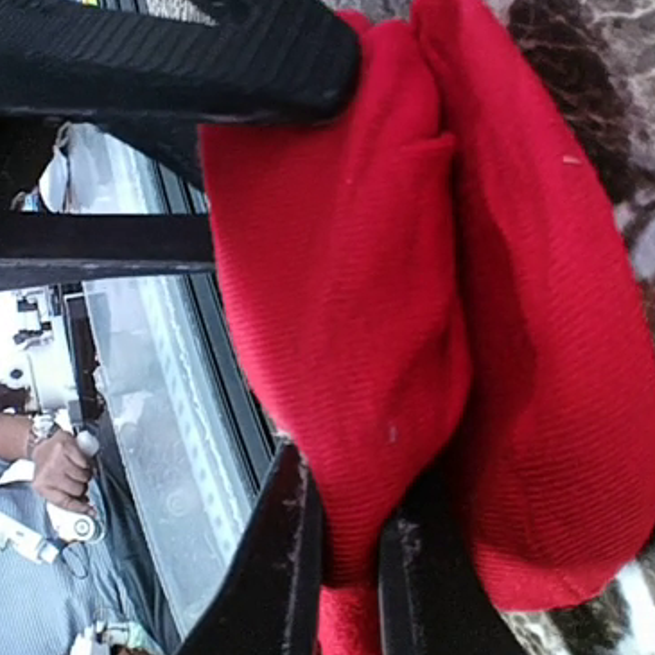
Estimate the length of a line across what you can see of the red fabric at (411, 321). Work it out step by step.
True span ≈ 4.6 cm
Opposite edges: (246, 369), (627, 260)
Span in pixels = √((627 - 246)² + (369 - 260)²) = 396 px
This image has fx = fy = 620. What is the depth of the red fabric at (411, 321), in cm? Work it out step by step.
Distance = focal length × true span / span in pixels = 620 × 4.6 / 396 = 7.2 cm
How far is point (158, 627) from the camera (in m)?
0.782
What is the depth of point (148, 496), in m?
0.456
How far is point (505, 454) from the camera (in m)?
0.067
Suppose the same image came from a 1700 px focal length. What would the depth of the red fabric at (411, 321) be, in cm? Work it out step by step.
Distance = focal length × true span / span in pixels = 1700 × 4.6 / 396 = 19.7 cm
